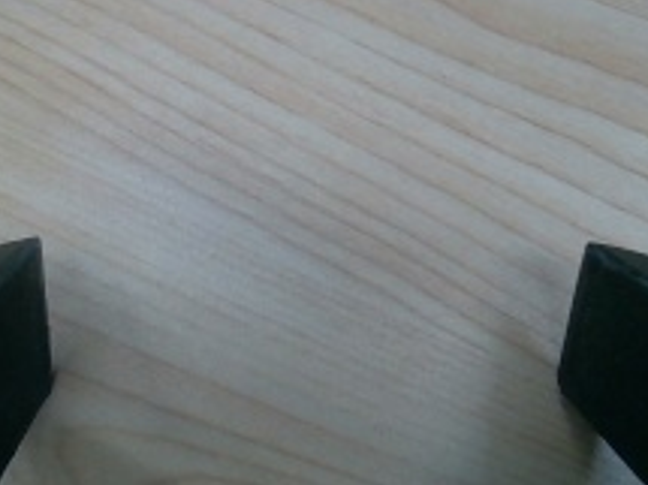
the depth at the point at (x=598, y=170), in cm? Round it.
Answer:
13 centimeters
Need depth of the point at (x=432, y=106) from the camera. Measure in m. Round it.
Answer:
0.13 meters
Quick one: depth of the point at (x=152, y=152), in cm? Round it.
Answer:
12 centimeters
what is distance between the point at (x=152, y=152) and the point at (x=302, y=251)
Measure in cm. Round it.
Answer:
3 centimeters
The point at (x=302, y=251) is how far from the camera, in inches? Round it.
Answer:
4 inches
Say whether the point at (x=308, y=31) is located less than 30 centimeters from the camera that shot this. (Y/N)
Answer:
Y
